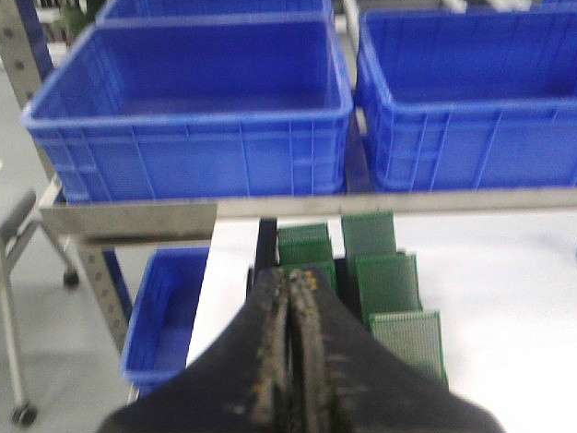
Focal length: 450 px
In camera coordinates, pixel x=290, y=278 has a depth of 0.122 meters.
In this image, the depth of pixel x=206, y=125 is roughly 0.565 meters.
Seen from the camera, pixel x=190, y=29 lies further off than pixel x=290, y=355 by about 0.674 meters.
The vector from pixel x=408, y=114 to pixel x=206, y=125 has a length of 0.254 meters.
From where the picture was taken, pixel x=408, y=114 is about 0.559 meters away.
